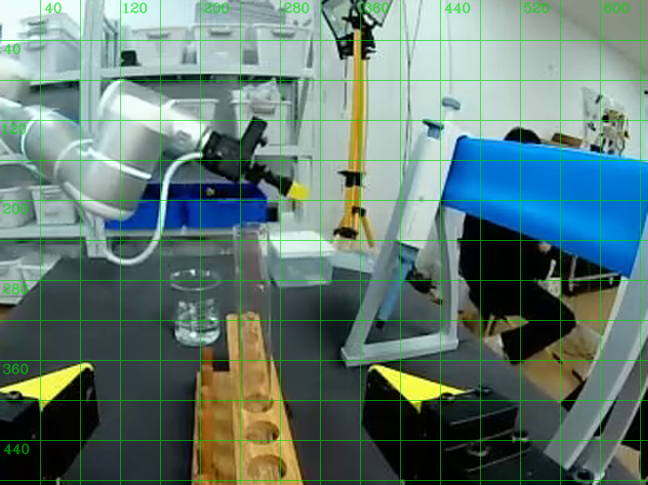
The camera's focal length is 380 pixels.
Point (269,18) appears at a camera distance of 7 ft.
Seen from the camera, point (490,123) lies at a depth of 10 ft.
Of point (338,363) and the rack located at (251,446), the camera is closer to the rack located at (251,446).
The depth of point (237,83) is 7 ft.
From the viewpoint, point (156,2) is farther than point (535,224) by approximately 5 ft.
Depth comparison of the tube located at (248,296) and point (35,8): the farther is point (35,8).
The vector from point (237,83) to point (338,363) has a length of 7 ft.
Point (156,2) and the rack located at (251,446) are 8 ft apart.
